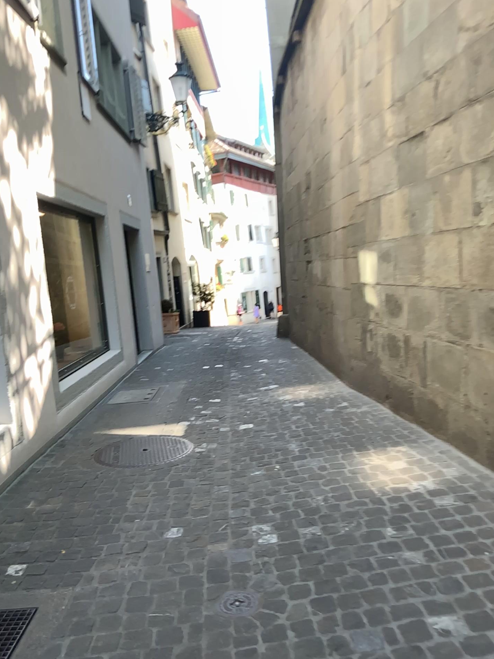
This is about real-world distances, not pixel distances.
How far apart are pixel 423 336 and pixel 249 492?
5.33ft

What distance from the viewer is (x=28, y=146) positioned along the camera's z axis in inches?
175

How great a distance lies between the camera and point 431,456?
3.42m

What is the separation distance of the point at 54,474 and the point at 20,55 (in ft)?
10.5

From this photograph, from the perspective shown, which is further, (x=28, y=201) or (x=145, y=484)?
(x=28, y=201)

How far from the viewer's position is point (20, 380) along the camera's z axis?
13.1ft

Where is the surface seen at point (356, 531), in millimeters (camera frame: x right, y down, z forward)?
(512, 947, 2596)

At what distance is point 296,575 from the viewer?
2303mm

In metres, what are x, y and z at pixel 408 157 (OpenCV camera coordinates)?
(1.12, -1.20, 3.85)

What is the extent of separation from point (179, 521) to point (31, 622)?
905 millimetres

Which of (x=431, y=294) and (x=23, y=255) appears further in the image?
(x=23, y=255)

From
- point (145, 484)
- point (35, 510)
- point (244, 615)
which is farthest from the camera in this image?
point (145, 484)

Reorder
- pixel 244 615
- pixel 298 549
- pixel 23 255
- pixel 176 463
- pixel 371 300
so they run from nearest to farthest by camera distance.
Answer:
pixel 244 615
pixel 298 549
pixel 176 463
pixel 23 255
pixel 371 300

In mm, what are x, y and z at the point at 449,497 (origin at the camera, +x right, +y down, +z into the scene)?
(1039, 862, 2837)

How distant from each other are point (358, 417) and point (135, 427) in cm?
189

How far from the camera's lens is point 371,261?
4.72m

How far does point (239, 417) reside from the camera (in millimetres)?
4887

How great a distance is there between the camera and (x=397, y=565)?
2.29 metres

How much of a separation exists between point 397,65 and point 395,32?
10.5 inches

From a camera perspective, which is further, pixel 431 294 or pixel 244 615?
pixel 431 294

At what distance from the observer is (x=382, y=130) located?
4.31 m

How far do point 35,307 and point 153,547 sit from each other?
233 centimetres

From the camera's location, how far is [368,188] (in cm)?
468
